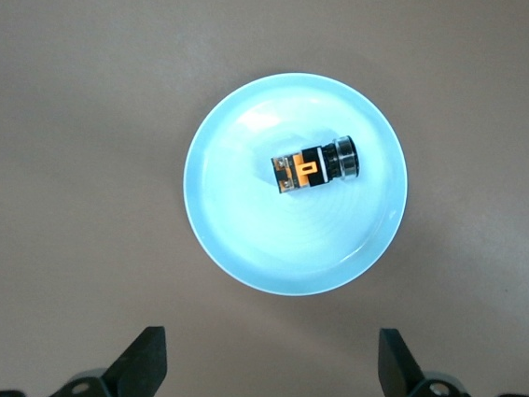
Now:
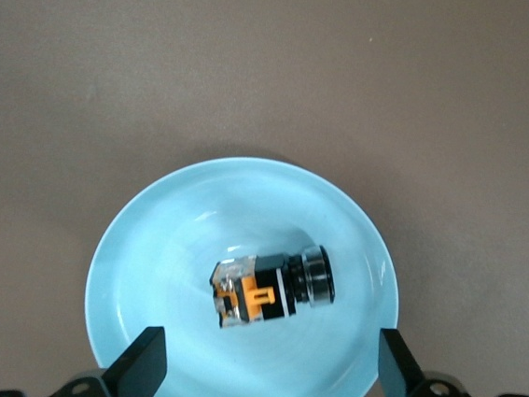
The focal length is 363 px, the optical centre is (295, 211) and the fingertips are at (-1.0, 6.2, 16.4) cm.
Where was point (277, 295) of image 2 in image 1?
[319, 167]
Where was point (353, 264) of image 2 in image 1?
[372, 154]
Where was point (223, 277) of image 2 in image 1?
[280, 157]
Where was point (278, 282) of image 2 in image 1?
[319, 157]
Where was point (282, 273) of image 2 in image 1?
[321, 150]
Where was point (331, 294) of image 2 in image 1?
[357, 169]
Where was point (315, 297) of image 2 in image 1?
[346, 172]
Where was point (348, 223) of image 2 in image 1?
[367, 122]
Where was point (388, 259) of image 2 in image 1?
[398, 144]
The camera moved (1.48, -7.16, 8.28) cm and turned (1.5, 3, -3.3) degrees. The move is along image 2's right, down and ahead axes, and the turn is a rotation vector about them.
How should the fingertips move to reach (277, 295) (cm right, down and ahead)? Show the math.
Match in image 1: (319, 167)
Lens distortion: small
Without the rotation = (319, 167) rotated by (-1.5, -3, 3.3) degrees = (302, 178)
Disparity in y = 178 - 295 = -117 px
Pixels from centre = 178 - 211 = -33 px
Depth = (focal length * move down - pixels from centre * move ahead) / disparity = (363 * (-7.16) - (-33) * 8.28) / (-117) = (-2599.08 - (-273.24)) / (-117) = -2325.84 / (-117) = 19.9 cm
Right of the camera = (x - centre x) * depth / focal length = (277 - 295) * 19.9 / 363 = -1.0 cm
Down from the camera = (y - centre y) * depth / focal length = (295 - 211) * 19.9 / 363 = 4.6 cm
Offset = (right, down, depth) - fingertips = (-1.0, 4.6, 19.9) - (-1.0, 6.2, 16.4) = (0.0, -1.6, 3.5) cm
Would the fingertips close on that exact spot? no
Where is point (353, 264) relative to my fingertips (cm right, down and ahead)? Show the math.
Match in image 1: (372, 154)
Lens distortion: small
Without the rotation = (372, 154) rotated by (-1.5, -3, 3.3) degrees = (355, 168)
Disparity in y = 168 - 264 = -96 px
Pixels from centre = 168 - 211 = -43 px
Depth = (focal length * move down - pixels from centre * move ahead) / disparity = (363 * (-7.16) - (-43) * 8.28) / (-96) = (-2599.08 - (-356.04)) / (-96) = -2243.04 / (-96) = 23.4 cm
Right of the camera = (x - centre x) * depth / focal length = (353 - 295) * 23.4 / 363 = 3.7 cm
Down from the camera = (y - centre y) * depth / focal length = (264 - 211) * 23.4 / 363 = 3.4 cm
Offset = (right, down, depth) - fingertips = (3.7, 3.4, 23.4) - (-1.0, 6.2, 16.4) = (4.7, -2.8, 7.0) cm
Would the fingertips close on that exact spot? no
